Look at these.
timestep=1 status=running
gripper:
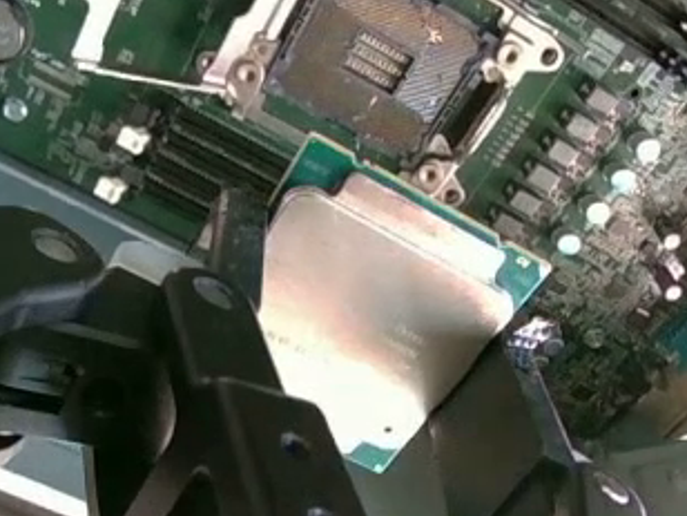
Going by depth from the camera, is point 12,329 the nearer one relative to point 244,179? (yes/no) Yes
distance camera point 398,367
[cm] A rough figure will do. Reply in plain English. Its depth is about 15 cm.
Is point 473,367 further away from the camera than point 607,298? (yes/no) No
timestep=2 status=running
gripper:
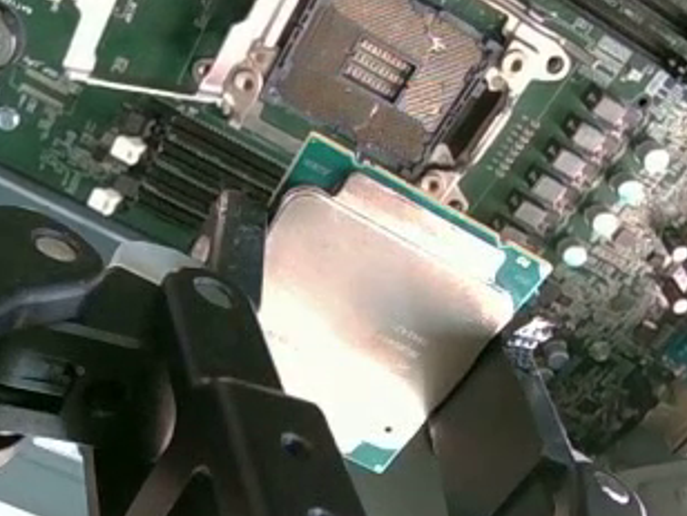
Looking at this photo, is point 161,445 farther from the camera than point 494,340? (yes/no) No
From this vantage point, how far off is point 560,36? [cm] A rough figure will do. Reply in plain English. Close to 28 cm.
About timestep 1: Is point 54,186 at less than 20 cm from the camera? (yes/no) No
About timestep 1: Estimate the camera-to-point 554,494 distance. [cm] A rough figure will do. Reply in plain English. Approximately 12 cm.
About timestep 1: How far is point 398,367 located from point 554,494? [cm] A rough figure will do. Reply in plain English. Estimated: 4 cm.
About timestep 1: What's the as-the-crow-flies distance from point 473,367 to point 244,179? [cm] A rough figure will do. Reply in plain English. About 18 cm, straight-line.
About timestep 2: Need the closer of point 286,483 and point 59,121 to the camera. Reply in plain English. Point 286,483, by the look of it.
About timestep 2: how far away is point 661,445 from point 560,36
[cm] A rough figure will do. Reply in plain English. Approximately 15 cm.
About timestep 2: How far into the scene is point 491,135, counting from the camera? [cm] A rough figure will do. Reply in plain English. Approximately 29 cm.
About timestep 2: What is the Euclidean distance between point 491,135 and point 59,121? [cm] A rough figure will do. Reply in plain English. Best guess: 14 cm.
